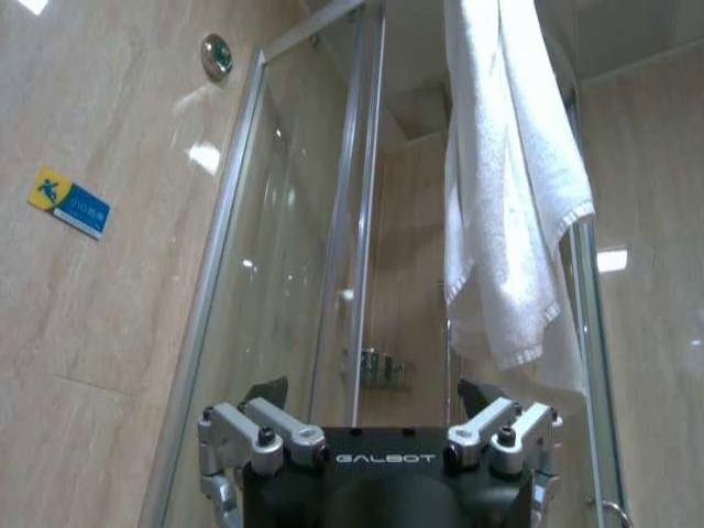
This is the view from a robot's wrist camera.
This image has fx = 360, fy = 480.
From where the picture was taken, the white towel at <508, 220> is about fifty-nine centimetres away.
From where the picture was taken, point <110, 256> is about seventy-four centimetres away.
From where the picture was taken, point <396, 117> is about one hundred forty-five centimetres away.
From where the picture was taken, point <614, 231> is about one hundred twenty-six centimetres away.
From where the picture was taken, point <268, 33> is about one hundred twenty-one centimetres away.
From where the picture was taken, point <177, 427> is about seventy-nine centimetres away.
Point <268, 33> and the white towel at <508, 220> are ninety-eight centimetres apart.
